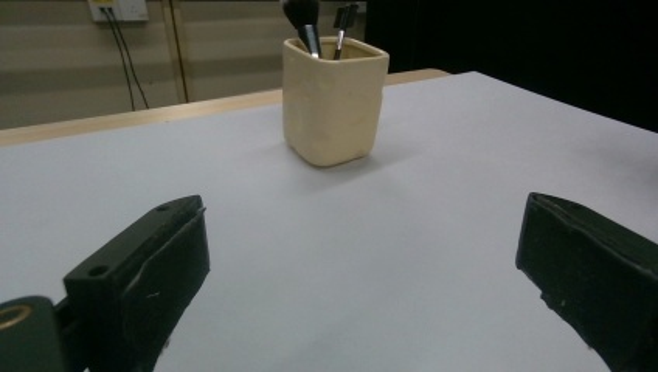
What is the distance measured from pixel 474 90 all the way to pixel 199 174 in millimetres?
495

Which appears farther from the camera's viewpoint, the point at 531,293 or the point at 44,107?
the point at 44,107

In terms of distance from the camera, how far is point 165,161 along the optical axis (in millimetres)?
330

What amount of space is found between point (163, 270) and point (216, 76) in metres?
1.605

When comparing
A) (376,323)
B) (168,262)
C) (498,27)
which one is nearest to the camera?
(168,262)

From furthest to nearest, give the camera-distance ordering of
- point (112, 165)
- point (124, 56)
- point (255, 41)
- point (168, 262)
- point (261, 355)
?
point (255, 41) > point (124, 56) > point (112, 165) > point (261, 355) > point (168, 262)

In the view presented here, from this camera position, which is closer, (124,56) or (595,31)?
(595,31)

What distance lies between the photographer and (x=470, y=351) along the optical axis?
195mm

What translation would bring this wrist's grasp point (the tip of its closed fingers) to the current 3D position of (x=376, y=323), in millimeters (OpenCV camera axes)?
(19, 76, 92)

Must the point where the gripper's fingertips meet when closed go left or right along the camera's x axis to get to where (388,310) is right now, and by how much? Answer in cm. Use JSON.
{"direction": "right", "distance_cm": 2.8}

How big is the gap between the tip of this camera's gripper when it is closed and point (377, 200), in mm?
196

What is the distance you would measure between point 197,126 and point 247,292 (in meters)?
0.249

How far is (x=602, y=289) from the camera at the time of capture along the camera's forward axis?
6.9cm

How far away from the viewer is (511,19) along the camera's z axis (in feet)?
3.531

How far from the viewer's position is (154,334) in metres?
0.068

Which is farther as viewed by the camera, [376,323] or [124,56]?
[124,56]

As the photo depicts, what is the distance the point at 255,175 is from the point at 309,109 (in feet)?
0.269

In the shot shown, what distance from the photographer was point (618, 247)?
0.067m

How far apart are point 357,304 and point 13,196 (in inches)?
11.40

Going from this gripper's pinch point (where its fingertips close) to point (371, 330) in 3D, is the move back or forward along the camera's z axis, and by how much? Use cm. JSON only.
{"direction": "forward", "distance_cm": 8.7}

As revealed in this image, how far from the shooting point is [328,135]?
0.316 meters

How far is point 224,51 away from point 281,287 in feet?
4.884

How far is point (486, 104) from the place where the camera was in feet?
1.774

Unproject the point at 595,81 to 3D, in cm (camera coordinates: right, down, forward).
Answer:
(73.3, -29.0, 92.3)

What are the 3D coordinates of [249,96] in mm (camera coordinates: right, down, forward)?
(-129, -143, 539)

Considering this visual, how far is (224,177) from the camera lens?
31.7 centimetres

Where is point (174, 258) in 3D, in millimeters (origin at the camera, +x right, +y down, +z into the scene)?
(-35, 16, 75)
